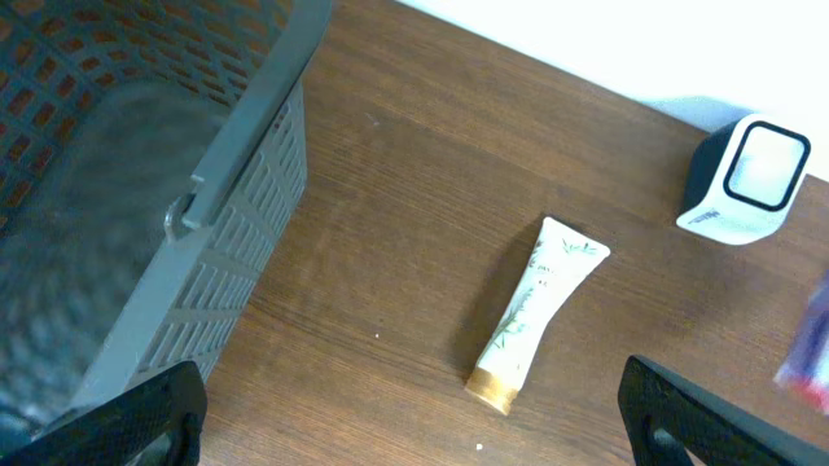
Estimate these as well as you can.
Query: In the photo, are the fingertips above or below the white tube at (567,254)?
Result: below
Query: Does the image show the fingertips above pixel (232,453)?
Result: yes
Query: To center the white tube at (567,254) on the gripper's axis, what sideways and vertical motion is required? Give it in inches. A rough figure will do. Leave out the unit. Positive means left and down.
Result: (-6, 6)
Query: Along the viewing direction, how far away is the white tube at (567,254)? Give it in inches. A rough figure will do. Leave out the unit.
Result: 18
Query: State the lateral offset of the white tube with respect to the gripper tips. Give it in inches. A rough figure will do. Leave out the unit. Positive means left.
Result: -6
